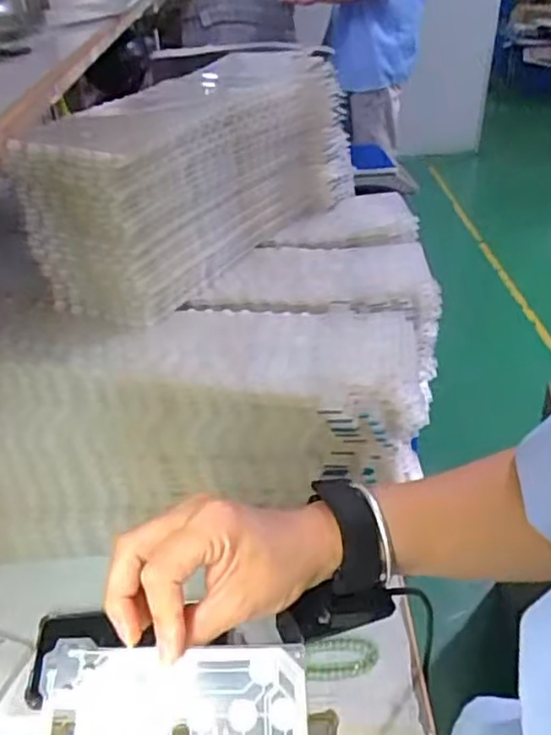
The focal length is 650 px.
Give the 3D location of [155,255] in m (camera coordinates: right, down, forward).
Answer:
(-0.118, -0.110, 0.636)

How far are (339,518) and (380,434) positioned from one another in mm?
158

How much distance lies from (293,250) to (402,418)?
0.315 m

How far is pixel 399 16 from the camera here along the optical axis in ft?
6.752

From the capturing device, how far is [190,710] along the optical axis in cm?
30.5

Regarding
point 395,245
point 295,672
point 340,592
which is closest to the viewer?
point 295,672

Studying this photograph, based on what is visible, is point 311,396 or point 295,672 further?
point 311,396

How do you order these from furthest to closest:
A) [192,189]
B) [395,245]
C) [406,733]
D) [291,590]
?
[395,245]
[192,189]
[406,733]
[291,590]

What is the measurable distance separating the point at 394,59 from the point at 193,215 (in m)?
1.823

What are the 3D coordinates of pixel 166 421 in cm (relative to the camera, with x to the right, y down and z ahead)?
(-10.0, 5.0, 59.4)

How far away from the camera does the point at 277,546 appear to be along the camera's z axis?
1.110 ft

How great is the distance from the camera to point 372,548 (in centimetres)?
38.3

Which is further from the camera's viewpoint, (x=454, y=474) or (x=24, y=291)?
(x=24, y=291)

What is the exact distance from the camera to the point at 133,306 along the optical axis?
64.2 cm

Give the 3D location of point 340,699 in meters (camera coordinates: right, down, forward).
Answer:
(0.053, 0.267, 0.530)

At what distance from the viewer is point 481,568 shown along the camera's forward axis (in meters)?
0.389

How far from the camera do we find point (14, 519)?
24.08 inches

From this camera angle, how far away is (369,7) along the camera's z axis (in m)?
1.905

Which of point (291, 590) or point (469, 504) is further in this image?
point (469, 504)

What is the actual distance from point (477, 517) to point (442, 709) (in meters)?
0.988

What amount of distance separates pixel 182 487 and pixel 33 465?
0.458 ft

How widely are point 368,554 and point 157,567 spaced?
135mm

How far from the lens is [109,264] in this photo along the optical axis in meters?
0.621
